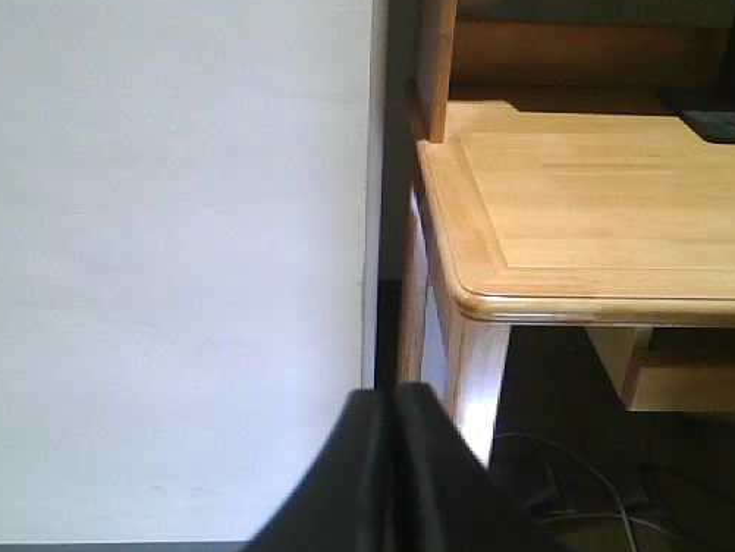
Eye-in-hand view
From the lens, point (74, 335) is about 86.8 cm away.
From the lens, point (341, 485) is about 8.7 cm away.
The photo places point (389, 533) at a depth of 11.4 cm.
Measured from the camera, point (55, 546) is 105.3 cm away.
